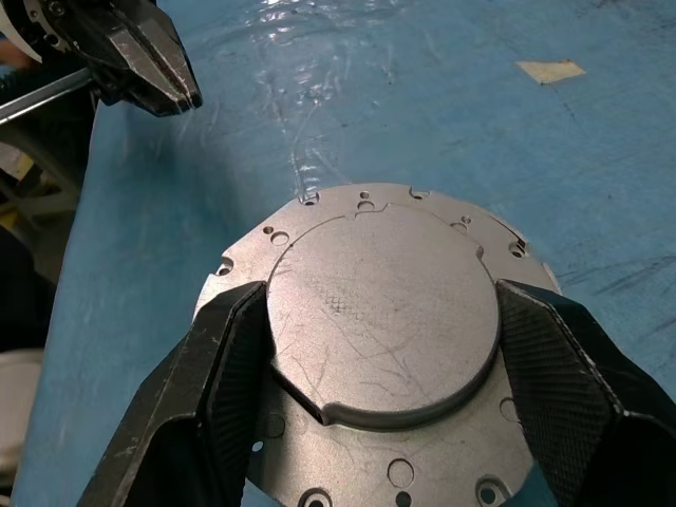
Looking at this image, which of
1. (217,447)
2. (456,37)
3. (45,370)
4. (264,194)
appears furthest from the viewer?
(456,37)

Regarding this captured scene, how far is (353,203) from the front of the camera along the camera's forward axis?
4.74 inches

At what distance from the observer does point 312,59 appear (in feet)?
0.899

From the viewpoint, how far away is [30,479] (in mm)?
143

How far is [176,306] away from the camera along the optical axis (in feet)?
0.578

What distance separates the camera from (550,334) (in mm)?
75

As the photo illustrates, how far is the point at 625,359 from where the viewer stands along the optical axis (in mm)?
67

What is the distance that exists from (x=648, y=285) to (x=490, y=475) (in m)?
0.107

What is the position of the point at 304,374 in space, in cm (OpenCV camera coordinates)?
(-0.6, 2.4, 8.5)

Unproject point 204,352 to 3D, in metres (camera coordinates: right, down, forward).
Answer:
(-0.022, 0.016, 0.069)

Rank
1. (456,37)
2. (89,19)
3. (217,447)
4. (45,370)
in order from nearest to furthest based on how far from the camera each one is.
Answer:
1. (217,447)
2. (89,19)
3. (45,370)
4. (456,37)

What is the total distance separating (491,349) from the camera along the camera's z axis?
0.089m

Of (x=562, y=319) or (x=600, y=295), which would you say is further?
(x=600, y=295)

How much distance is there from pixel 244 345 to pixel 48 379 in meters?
0.134

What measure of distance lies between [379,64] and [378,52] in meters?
0.014

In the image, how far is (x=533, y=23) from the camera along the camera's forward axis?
24.6 centimetres

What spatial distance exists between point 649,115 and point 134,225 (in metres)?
0.252

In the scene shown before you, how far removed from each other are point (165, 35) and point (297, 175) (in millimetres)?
93

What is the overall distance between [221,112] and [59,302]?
0.142 m

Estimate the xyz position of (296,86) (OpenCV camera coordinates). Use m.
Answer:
(-0.023, -0.108, 0.259)

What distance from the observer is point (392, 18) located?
28.3 cm

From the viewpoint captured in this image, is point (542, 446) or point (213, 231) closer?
point (542, 446)

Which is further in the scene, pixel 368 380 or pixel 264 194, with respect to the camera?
pixel 264 194
